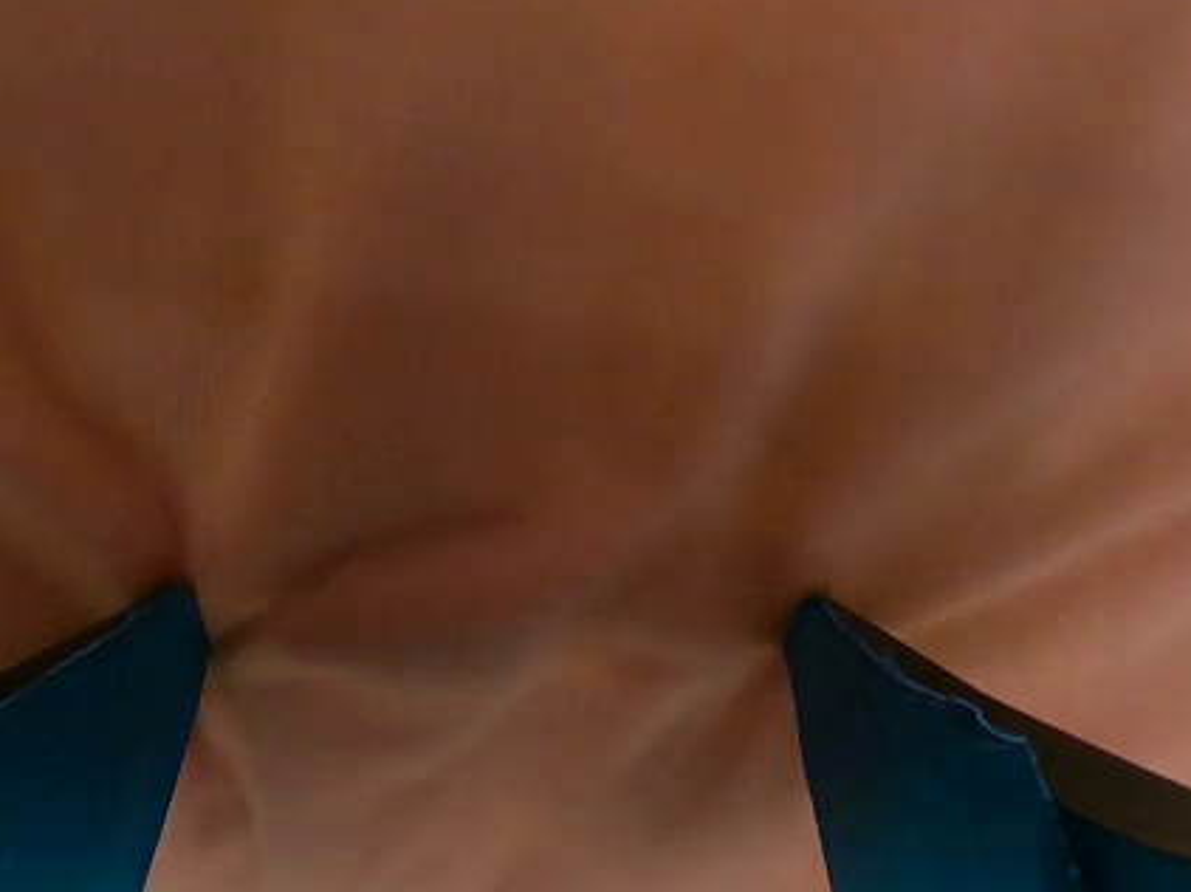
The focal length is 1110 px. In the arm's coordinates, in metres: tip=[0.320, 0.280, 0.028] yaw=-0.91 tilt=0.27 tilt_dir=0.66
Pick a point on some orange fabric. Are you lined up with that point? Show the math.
Orange fabric: at (540, 232)
Going straight down, the gripper lands at: (493, 625)
Error right in the image: about 0.006 m
Error up in the image: about 0.057 m
Image right, in the arm's axes = (cos(yaw), sin(yaw)) = (cos(-0.91), sin(-0.91)) = (0.614, -0.790)
Image up, in the arm's axes = (-sin(yaw), cos(yaw)) = (0.790, 0.614)
Move = error right * image right + error up * image up = 0.006 * (0.614, -0.790) + 0.057 * (0.790, 0.614) = (0.049, 0.030) m
New position = tip + move = (0.320, 0.280) + (0.049, 0.030) = (0.369, 0.310) m
Length of the move = sqrt(0.049^2 + 0.030^2) = 0.057 m
Lined up (within 0.02 m)? 0.057 >= 0.02, so no
